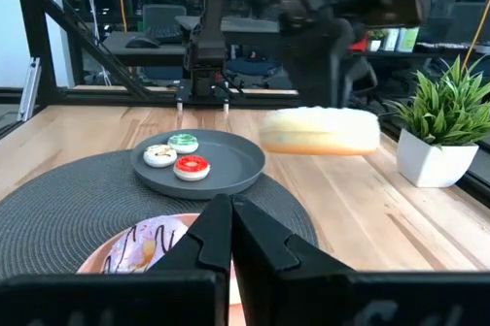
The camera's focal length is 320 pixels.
The correct sideways move for the gripper to line up with the tiny red donut is to the left.
Looking at the gripper, you'd find the grey plate at x=234, y=156 off to the right in this shot.
